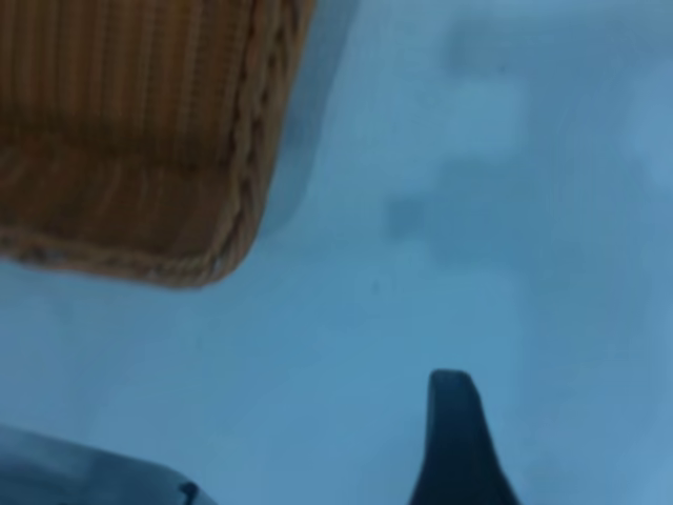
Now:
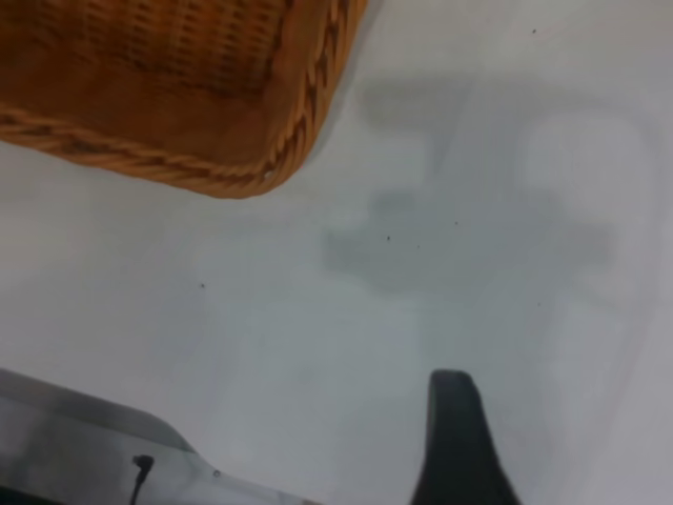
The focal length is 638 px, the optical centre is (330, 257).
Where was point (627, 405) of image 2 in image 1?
[648, 436]
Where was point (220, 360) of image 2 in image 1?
[226, 418]
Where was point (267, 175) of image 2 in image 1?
[217, 264]
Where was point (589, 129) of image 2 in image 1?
[572, 157]
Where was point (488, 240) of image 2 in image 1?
[478, 279]
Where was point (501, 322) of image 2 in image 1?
[502, 361]
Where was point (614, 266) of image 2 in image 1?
[617, 295]
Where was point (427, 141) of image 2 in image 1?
[402, 187]
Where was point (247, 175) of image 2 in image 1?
[196, 268]
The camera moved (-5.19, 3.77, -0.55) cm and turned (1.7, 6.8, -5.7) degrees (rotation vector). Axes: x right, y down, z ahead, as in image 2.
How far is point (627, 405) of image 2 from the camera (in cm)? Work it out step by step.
In image 1: (648, 436)
Lens distortion: small
With the camera's turn undone = (648, 436) rotated by (-1.7, -6.8, 5.7) degrees = (542, 473)
Disparity in x = 542 - 627 = -85 px
Pixels from centre = 542 - 330 = 212 px
Depth = (focal length * move right - pixels from centre * move ahead) / disparity = (638 * (-5.19) - 212 * (-0.55)) / (-85) = (-3311.22 - (-116.6)) / (-85) = -3194.62 / (-85) = 37.6 cm
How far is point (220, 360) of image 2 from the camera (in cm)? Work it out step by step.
In image 1: (226, 418)
Lens distortion: small
With the camera's turn undone = (226, 418) rotated by (-1.7, -6.8, 5.7) degrees = (128, 428)
Disparity in x = 128 - 220 = -92 px
Pixels from centre = 128 - 330 = -202 px
Depth = (focal length * move right - pixels from centre * move ahead) / disparity = (638 * (-5.19) - (-202) * (-0.55)) / (-92) = (-3311.22 - 111.1) / (-92) = -3422.32 / (-92) = 37.2 cm
